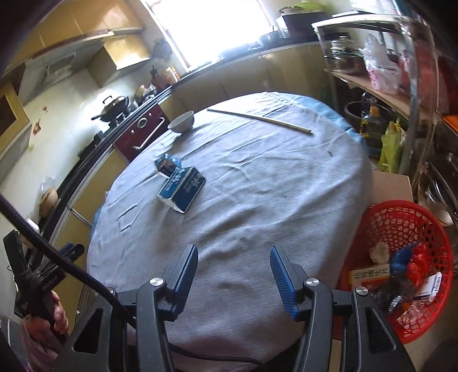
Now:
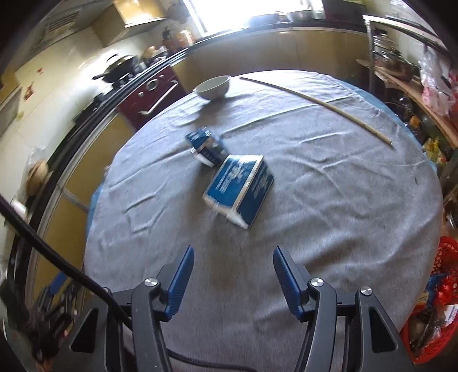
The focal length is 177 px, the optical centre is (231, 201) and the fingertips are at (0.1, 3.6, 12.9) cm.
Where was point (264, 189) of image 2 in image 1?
[196, 187]
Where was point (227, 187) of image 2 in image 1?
[170, 187]
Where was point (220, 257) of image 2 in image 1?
[166, 234]
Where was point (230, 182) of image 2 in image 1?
[171, 185]
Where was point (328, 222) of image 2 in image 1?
[235, 200]
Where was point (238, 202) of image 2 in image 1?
[173, 195]
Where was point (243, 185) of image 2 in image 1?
[178, 185]
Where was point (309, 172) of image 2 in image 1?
[230, 171]
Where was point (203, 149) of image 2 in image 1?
[162, 168]
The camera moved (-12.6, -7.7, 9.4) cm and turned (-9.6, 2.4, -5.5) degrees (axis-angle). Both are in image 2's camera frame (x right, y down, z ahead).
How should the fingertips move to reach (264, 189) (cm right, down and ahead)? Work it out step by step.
Match in image 1: (196, 187)
Lens distortion: small
Without the rotation = (196, 187) rotated by (9.6, -2.4, 5.5) degrees = (190, 152)
Shift in x = 190 − 264 = -74 px
Pixels from centre = 190 − 231 = -41 px
Depth = (focal length × move right − pixels from centre × move ahead) ÷ shift = (177 × (-12.6) − (-41) × 9.4) ÷ (-74) = (-2230.2 − (-385.4)) ÷ (-74) = -1844.8 ÷ (-74) = 24.9 cm
Right of the camera = (x − centre x) × depth ÷ focal length = (264 − 231) × 24.9 ÷ 177 = 4.6 cm
Down from the camera = (y − centre y) × depth ÷ focal length = (189 − 201) × 24.9 ÷ 177 = -1.7 cm
From the fingertips = (right, down, depth) − fingertips = (4.6, -1.7, 24.9) − (0.1, 3.6, 12.9) = (4.5, -5.3, 12.0) cm
Between the fingers? no
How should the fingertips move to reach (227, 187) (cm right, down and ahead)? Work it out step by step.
Match in image 1: (170, 187)
Lens distortion: too large to triangulate
Estimated depth ≈ 22.8 cm
Right of the camera = (x − centre x) × depth ÷ focal length = (227 − 231) × 22.8 ÷ 177 = -0.5 cm
Down from the camera = (y − centre y) × depth ÷ focal length = (187 − 201) × 22.8 ÷ 177 = -1.8 cm
From the fingertips = (right, down, depth) − fingertips = (-0.5, -1.8, 22.8) − (0.1, 3.6, 12.9) = (-0.6, -5.4, 9.9) cm
Between the fingers? no
